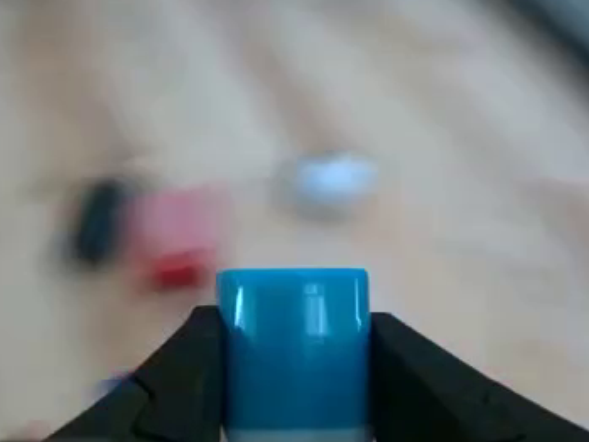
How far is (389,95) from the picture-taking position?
0.431m

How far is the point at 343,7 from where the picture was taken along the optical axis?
48.8 cm

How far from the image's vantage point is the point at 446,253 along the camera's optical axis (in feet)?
1.161

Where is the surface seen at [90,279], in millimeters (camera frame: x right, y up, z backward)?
(-127, -36, -329)

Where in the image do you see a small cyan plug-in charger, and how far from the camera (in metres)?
(292,331), 0.094 metres

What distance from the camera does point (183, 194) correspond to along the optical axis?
0.334 meters

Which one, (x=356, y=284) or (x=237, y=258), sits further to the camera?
(x=237, y=258)

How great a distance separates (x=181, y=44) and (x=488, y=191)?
0.873 ft

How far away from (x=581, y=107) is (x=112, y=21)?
0.382 metres

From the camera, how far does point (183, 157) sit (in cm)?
38.6

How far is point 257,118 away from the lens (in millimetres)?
410

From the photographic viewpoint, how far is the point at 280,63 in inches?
17.53

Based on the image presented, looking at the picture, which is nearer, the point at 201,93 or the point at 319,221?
the point at 319,221

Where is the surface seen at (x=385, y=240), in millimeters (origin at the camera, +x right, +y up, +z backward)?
(57, -13, -357)

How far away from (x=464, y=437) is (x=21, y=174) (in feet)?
1.235

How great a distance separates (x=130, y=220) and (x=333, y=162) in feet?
0.432

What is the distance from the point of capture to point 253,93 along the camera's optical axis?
424 millimetres

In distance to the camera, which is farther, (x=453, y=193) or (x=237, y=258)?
(x=453, y=193)
